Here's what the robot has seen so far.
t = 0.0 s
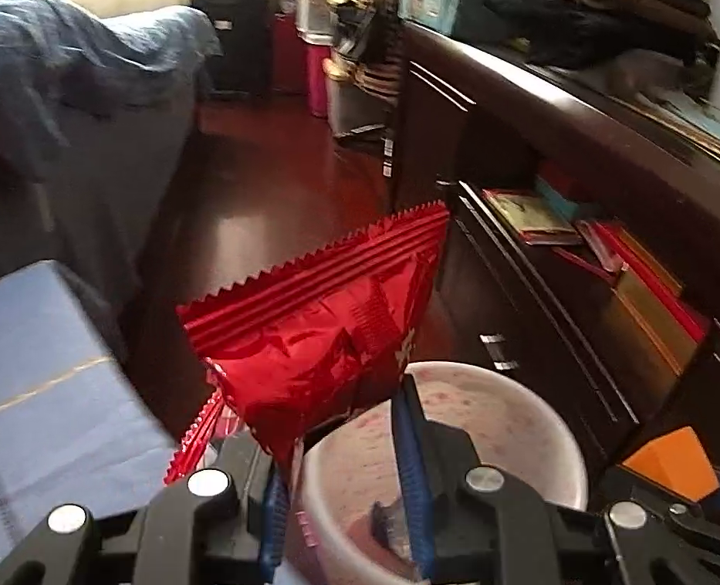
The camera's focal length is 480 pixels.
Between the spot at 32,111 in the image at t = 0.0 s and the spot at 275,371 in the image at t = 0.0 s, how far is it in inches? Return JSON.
{"estimate_in": 18.6}
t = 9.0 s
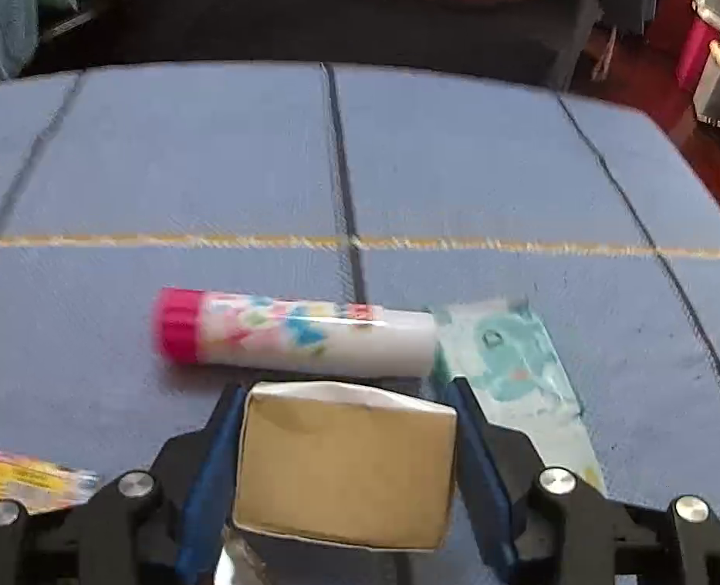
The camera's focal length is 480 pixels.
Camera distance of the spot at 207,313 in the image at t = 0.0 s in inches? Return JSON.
{"estimate_in": 3.0}
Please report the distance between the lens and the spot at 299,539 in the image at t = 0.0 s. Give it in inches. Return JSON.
{"estimate_in": 26.8}
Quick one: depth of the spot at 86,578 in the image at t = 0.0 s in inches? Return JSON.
{"estimate_in": 2.1}
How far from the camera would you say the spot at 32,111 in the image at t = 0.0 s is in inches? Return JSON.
{"estimate_in": 14.6}
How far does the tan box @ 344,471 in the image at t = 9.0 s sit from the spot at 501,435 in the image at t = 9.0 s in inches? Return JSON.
{"estimate_in": 1.3}
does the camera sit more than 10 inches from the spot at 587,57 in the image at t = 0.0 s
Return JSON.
{"estimate": true}
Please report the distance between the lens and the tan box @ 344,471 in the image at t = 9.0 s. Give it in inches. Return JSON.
{"estimate_in": 3.8}
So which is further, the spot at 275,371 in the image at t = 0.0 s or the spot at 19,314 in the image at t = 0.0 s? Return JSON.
{"estimate": "spot at 19,314 in the image at t = 0.0 s"}
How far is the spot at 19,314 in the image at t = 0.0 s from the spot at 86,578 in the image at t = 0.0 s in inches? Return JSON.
{"estimate_in": 13.5}
